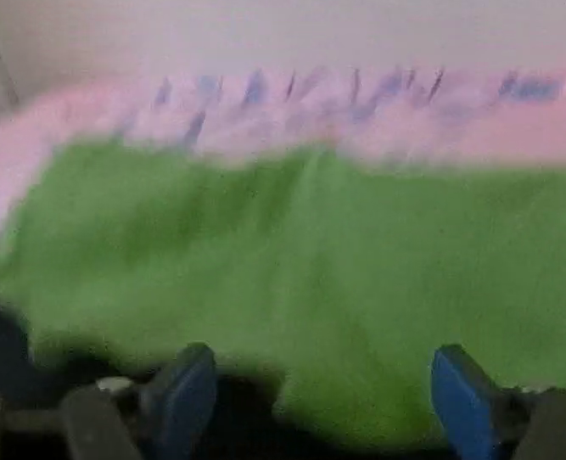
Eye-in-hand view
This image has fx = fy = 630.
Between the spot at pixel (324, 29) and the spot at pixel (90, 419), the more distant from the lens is the spot at pixel (324, 29).
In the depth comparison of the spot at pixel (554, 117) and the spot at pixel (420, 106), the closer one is the spot at pixel (554, 117).
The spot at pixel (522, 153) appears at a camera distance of 388 mm.
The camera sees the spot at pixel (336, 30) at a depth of 573 mm.
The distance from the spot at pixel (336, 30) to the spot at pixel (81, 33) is 365 mm.
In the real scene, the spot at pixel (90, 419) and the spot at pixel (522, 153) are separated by 363 mm, point to point.
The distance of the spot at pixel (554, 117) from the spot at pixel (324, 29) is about 243 mm.
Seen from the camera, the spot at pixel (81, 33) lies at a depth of 753 mm.
